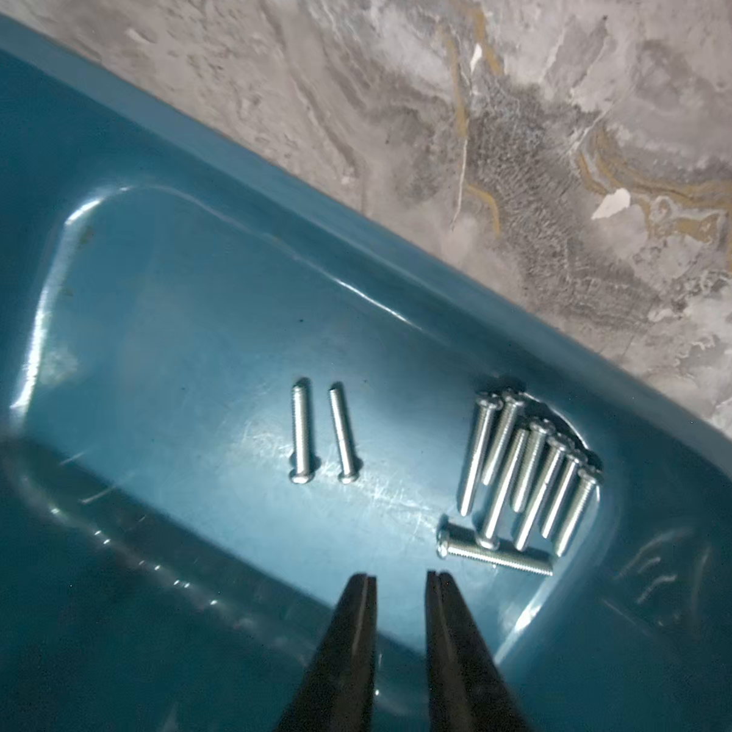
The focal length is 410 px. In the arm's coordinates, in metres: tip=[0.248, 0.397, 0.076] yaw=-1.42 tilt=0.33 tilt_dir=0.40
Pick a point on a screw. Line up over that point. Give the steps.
Screw: at (454, 547)
Where the gripper would land: (424, 481)
Gap right in the image ≈ 0.013 m
Gap up in the image ≈ -0.024 m
Image right, in the arm's axes = (cos(yaw), sin(yaw)) = (cos(-1.42), sin(-1.42)) = (0.150, -0.989)
Image up, in the arm's axes = (-sin(yaw), cos(yaw)) = (0.989, 0.150)
Move = gap right × image right + gap up × image up = 0.013 × (0.150, -0.989) + (-0.024) × (0.989, 0.150) = (-0.022, -0.016) m
New position = tip + move = (0.248, 0.397) + (-0.022, -0.016) = (0.226, 0.381) m
Length of the move = √((-0.022)² + (-0.016)²) = 0.027 m
Lined up already (within 0.02 m)? 0.027 ≥ 0.02, so no
